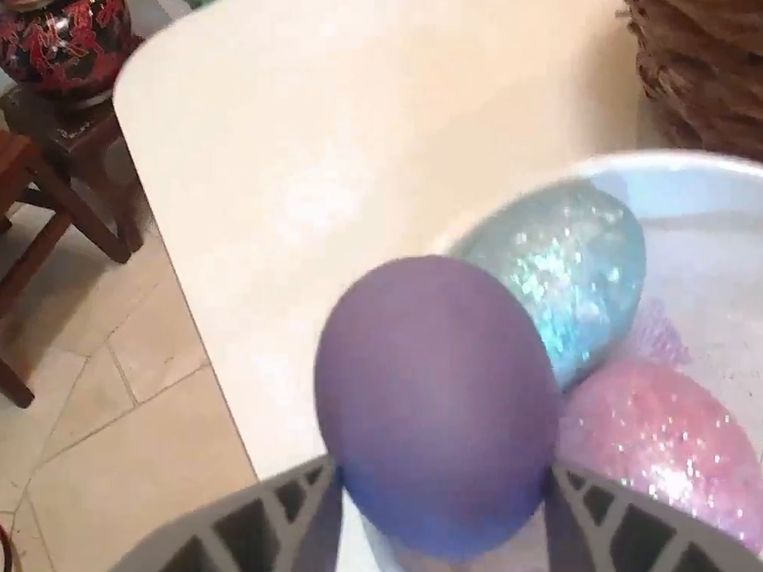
Toward the purple egg near <430, 378>: must the pink glitter egg near <642, 425> shift left or right in the frame?
Answer: Left
Which direction, right or left, gets the purple egg near <430, 378> over to the blue-green glitter egg near <567, 246>?
Answer: Right
If you start at the blue-green glitter egg near <567, 246> and move toward the pink glitter egg near <642, 425> in the picture, do you go down or up?
Answer: Down
